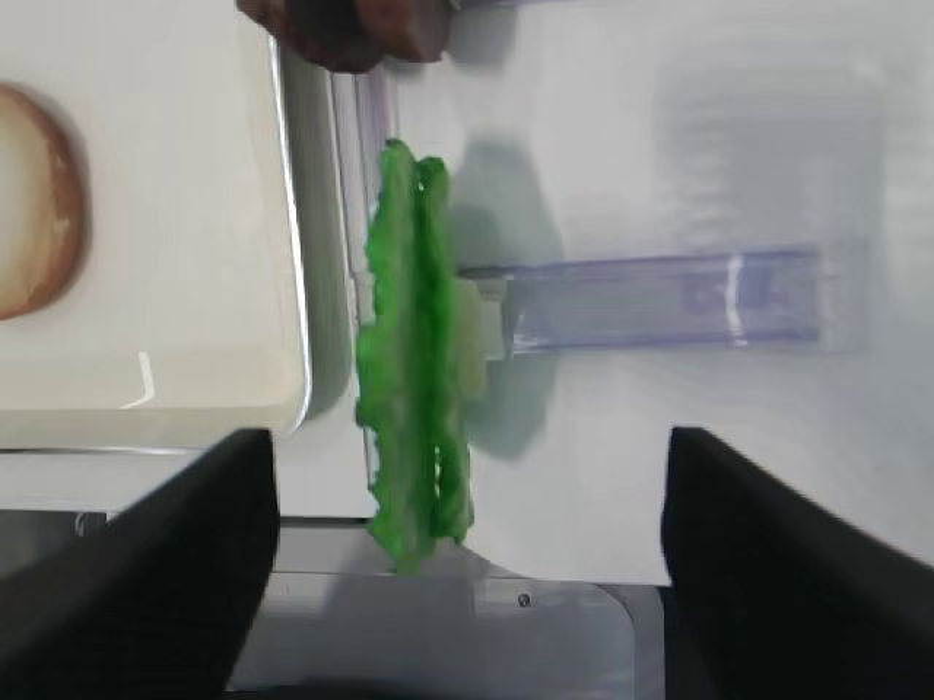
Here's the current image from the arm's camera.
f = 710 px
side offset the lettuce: 1.3 centimetres to the left.
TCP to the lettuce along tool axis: 4.9 centimetres.
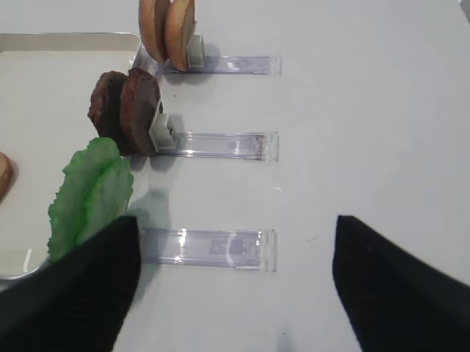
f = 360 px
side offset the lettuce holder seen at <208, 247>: 2.5 centimetres to the left.
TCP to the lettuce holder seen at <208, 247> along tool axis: 18.6 centimetres.
